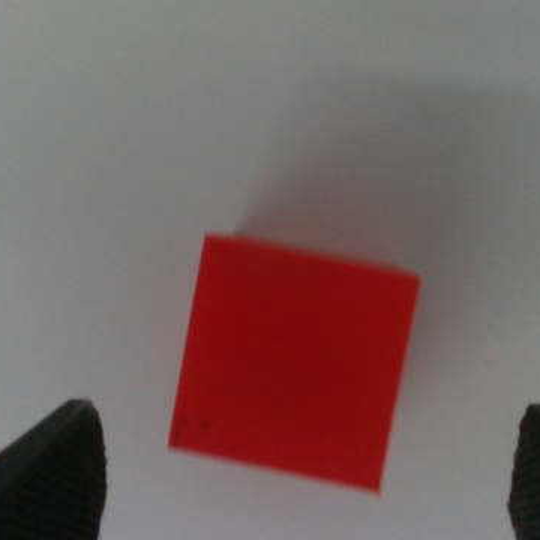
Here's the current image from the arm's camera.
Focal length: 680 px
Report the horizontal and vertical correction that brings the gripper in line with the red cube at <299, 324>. Left: 1 millimetre, then up: 7 millimetres.
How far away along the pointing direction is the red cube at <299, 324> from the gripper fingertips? About 36 millimetres.
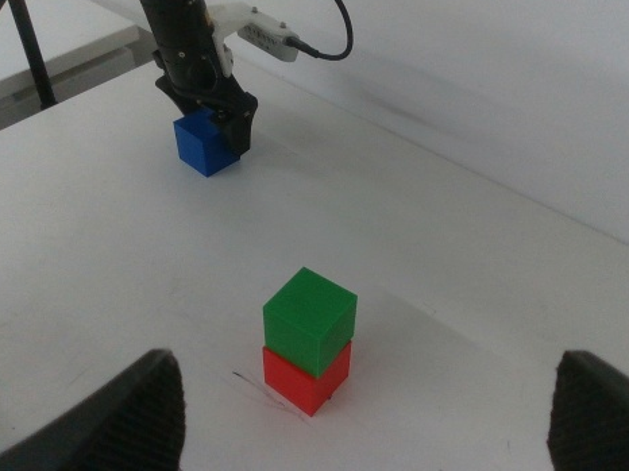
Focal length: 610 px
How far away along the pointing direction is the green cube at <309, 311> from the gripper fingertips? About 285 millimetres.
